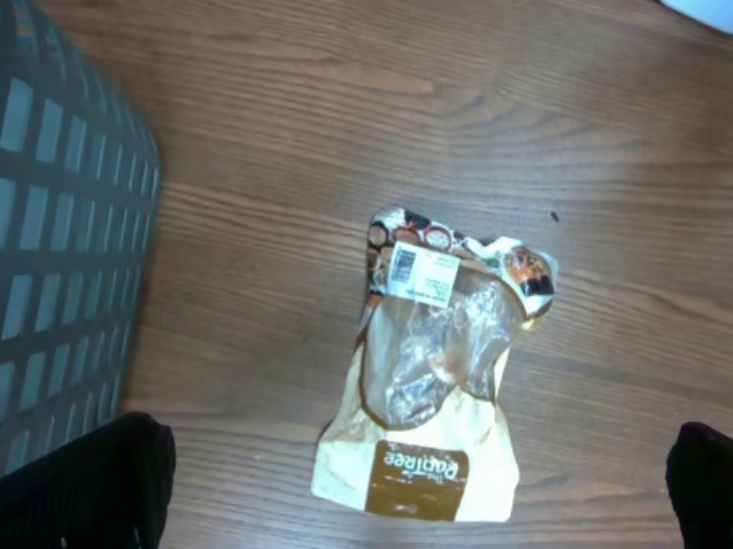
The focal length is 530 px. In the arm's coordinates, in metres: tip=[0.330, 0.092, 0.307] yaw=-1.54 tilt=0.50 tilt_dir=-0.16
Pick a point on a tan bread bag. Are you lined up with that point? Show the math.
Tan bread bag: pixel (416, 454)
Spot straight below the gripper: (373, 320)
Error right in the image ≈ 0.031 m
Error up in the image ≈ -0.095 m
Image right, in the arm's axes = (cos(yaw), sin(yaw)) = (cos(-1.54), sin(-1.54)) = (0.031, -1.000)
Image up, in the arm's axes = (-sin(yaw), cos(yaw)) = (1.000, 0.031)
Move = error right × image right + error up × image up = 0.031 × (0.031, -1.000) + (-0.095) × (1.000, 0.031) = (-0.094, -0.034) m
New position = tip + move = (0.330, 0.092) + (-0.094, -0.034) = (0.236, 0.058) m
Length of the move = √((-0.094)² + (-0.034)²) = 0.100 m
Lined up (within 0.02 m)? 0.100 ≥ 0.02, so no
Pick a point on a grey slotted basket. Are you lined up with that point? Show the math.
Grey slotted basket: pixel (29, 156)
Spot straight below the gripper: (373, 320)
Error right in the image ≈ -0.141 m
Error up in the image ≈ 0.077 m
Image right, in the arm's axes = (cos(yaw), sin(yaw)) = (cos(-1.54), sin(-1.54)) = (0.031, -1.000)
Image up, in the arm's axes = (-sin(yaw), cos(yaw)) = (1.000, 0.031)
Move = error right × image right + error up × image up = -0.141 × (0.031, -1.000) + 0.077 × (1.000, 0.031) = (0.073, 0.143) m
New position = tip + move = (0.330, 0.092) + (0.073, 0.143) = (0.403, 0.235) m
Length of the move = √(0.073² + 0.143²) = 0.161 m
Lined up (within 0.02 m)? 0.161 ≥ 0.02, so no
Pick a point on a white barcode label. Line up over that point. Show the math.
White barcode label: pixel (422, 269)
Spot straight below the gripper: (373, 320)
Error right in the image ≈ 0.034 m
Error up in the image ≈ 0.037 m
Image right, in the arm's axes = (cos(yaw), sin(yaw)) = (cos(-1.54), sin(-1.54)) = (0.031, -1.000)
Image up, in the arm's axes = (-sin(yaw), cos(yaw)) = (1.000, 0.031)
Move = error right × image right + error up × image up = 0.034 × (0.031, -1.000) + 0.037 × (1.000, 0.031) = (0.038, -0.033) m
New position = tip + move = (0.330, 0.092) + (0.038, -0.033) = (0.368, 0.059) m
Length of the move = √(0.038² + (-0.033)²) = 0.050 m
Lined up already (within 0.02 m)? 0.050 ≥ 0.02, so no
